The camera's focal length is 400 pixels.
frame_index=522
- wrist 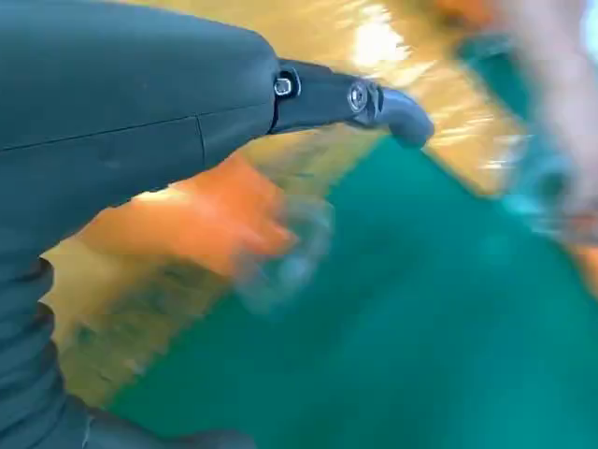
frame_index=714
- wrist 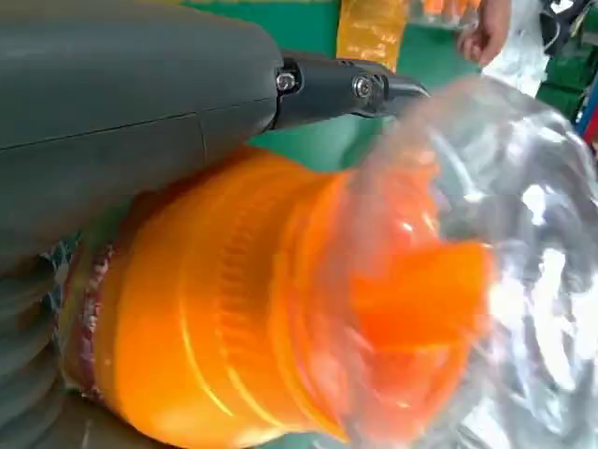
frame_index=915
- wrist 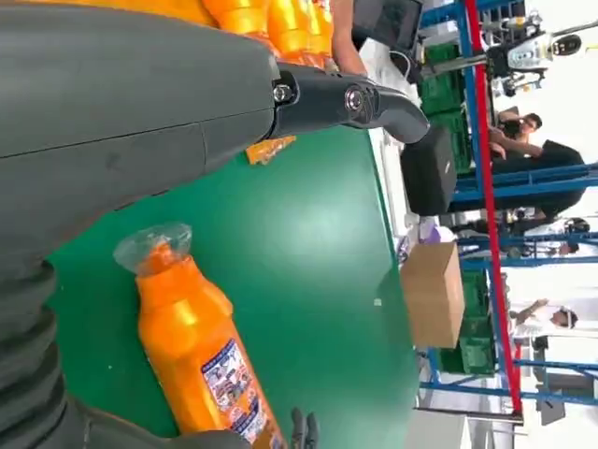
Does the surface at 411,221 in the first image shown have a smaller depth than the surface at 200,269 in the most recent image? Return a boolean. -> True
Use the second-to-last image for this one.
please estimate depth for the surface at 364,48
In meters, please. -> 0.424
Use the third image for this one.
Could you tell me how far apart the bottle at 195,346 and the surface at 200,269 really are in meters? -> 0.104
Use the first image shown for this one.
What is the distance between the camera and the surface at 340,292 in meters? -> 0.242
